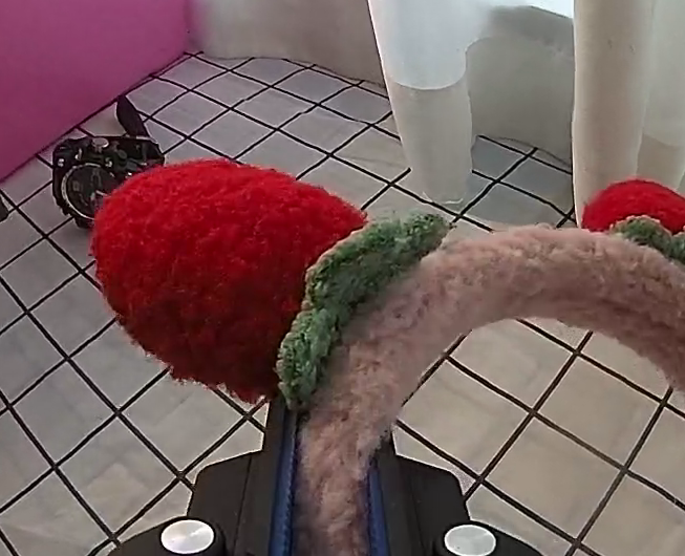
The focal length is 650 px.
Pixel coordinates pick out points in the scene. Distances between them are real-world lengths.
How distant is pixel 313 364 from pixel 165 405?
0.20 metres

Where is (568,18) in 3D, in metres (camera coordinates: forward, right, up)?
(0.323, 0.126, 0.143)

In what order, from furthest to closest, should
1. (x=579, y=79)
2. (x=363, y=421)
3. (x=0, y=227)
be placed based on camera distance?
(x=0, y=227) > (x=579, y=79) > (x=363, y=421)

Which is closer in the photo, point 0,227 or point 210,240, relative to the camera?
point 210,240

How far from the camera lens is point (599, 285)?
11.3 centimetres

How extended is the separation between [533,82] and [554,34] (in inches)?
1.44

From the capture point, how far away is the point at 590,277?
11.3cm

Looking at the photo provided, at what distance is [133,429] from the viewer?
0.27m

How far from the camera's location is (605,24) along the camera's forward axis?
0.22m

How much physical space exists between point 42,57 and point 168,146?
110 mm

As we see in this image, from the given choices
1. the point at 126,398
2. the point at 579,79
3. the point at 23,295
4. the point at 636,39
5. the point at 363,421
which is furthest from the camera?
the point at 23,295

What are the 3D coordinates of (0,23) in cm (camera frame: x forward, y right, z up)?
(34.4, -21.5, 16.0)

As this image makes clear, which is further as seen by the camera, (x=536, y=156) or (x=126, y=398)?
(x=536, y=156)

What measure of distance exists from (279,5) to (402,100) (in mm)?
193

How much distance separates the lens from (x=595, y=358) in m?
0.28

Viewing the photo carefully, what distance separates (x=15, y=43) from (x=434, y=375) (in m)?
0.33

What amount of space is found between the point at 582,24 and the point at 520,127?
0.525ft

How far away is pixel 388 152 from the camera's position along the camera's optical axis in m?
0.39

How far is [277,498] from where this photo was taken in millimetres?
89

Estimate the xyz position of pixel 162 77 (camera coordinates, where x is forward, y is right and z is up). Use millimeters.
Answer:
(485, -144, 160)

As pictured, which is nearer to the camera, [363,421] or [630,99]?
[363,421]

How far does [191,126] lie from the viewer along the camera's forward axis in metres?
0.43

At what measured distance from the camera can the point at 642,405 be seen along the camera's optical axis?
261 mm
